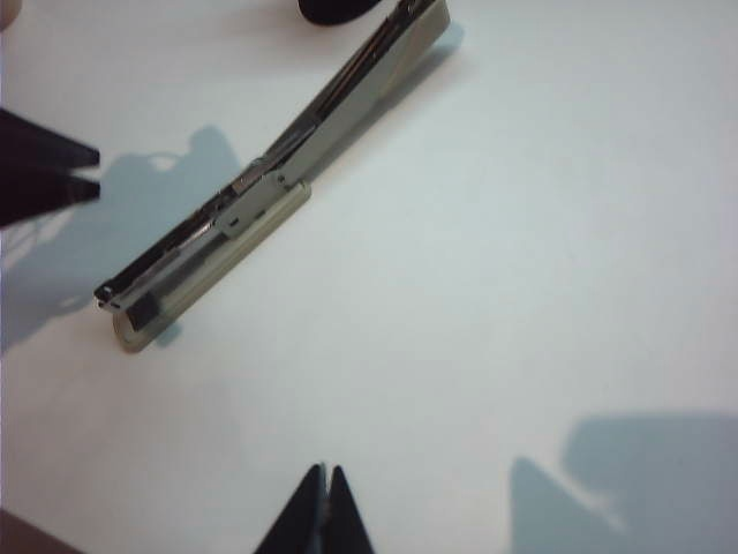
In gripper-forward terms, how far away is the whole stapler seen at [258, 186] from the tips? about 24.2 cm
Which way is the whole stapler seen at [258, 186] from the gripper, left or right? left
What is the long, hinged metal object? An opened stapler
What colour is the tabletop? The tabletop is white.
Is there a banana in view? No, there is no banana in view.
